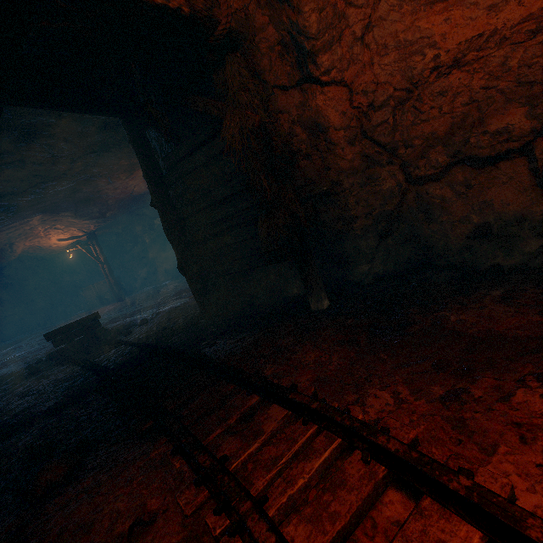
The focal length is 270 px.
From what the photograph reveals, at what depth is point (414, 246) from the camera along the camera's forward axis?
4.01 meters

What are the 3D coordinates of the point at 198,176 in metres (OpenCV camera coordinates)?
(-1.39, -1.82, 5.22)

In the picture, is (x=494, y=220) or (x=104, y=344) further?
(x=104, y=344)

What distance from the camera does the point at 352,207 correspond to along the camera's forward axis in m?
4.04

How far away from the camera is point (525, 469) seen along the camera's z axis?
49.0 inches

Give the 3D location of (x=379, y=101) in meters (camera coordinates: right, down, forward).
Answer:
(1.34, -2.10, 3.35)

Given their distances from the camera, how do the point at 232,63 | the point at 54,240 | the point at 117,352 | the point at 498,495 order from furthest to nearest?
1. the point at 54,240
2. the point at 117,352
3. the point at 232,63
4. the point at 498,495

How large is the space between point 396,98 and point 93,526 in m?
4.71

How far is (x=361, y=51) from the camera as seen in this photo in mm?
3184

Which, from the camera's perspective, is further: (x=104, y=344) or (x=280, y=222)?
(x=104, y=344)

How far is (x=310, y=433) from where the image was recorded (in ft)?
5.90

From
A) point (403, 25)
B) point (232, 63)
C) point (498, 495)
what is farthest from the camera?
point (232, 63)

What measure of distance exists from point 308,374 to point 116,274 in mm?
25935

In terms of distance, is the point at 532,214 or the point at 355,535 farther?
the point at 532,214

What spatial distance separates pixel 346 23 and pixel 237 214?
3.11m

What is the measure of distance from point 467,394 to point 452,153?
9.14 feet

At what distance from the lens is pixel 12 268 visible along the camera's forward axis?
19688 millimetres

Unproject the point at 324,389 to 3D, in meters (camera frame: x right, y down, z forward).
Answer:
(0.46, 1.02, 2.33)

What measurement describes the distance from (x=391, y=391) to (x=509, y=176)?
2.74 metres

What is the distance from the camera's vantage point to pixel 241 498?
4.62 ft

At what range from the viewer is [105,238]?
22.1 m

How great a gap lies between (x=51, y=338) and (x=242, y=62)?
22.6 feet

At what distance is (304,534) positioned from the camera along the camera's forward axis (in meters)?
1.24
